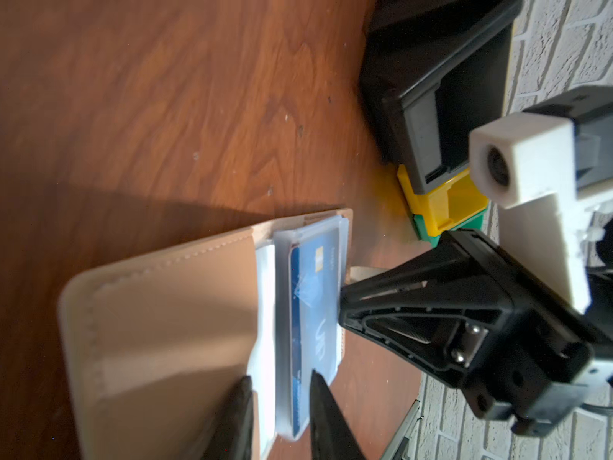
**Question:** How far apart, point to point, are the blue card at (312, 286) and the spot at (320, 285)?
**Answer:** 0.4 inches

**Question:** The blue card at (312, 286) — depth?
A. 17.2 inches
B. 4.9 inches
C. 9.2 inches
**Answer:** B

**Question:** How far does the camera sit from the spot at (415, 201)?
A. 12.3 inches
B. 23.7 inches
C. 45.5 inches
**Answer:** A

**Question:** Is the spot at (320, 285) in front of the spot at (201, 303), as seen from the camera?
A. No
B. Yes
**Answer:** A

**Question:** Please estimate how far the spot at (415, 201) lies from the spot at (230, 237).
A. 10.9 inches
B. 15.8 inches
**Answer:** A

